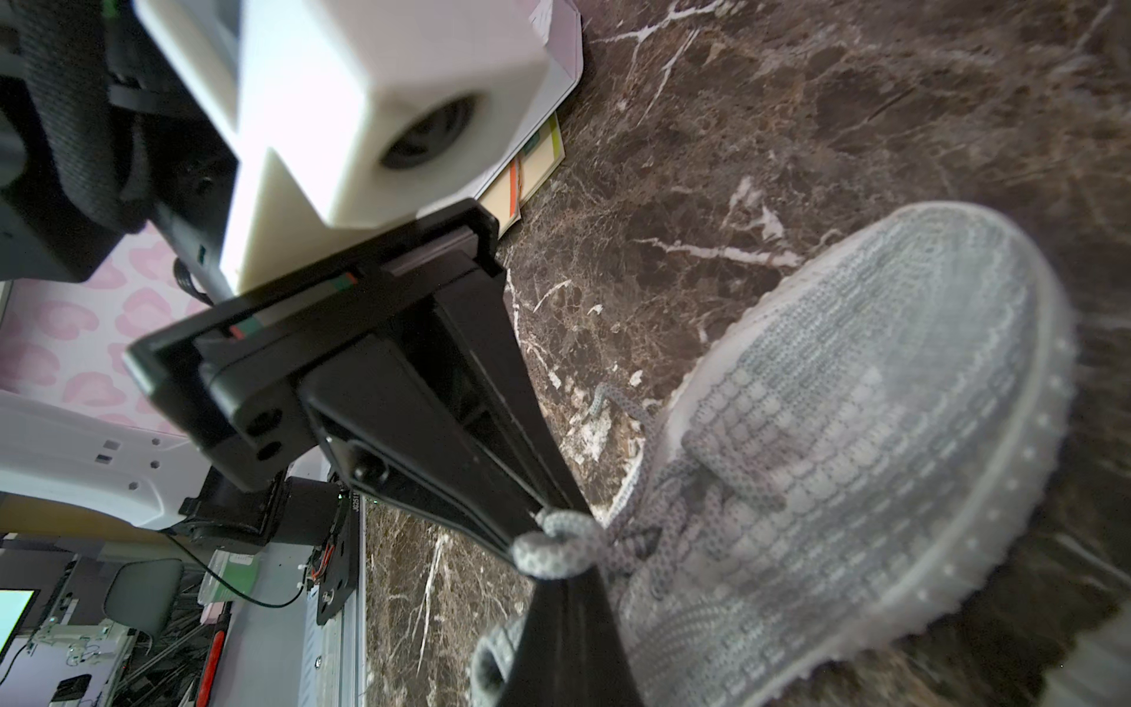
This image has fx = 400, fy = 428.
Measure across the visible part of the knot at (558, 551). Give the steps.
True size ≈ 1.6 cm
Edges: (558, 509), (558, 578)
Size in pixels = 578 − 509 = 69 px
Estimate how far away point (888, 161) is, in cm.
15.9
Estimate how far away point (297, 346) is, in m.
0.10
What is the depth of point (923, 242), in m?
0.12
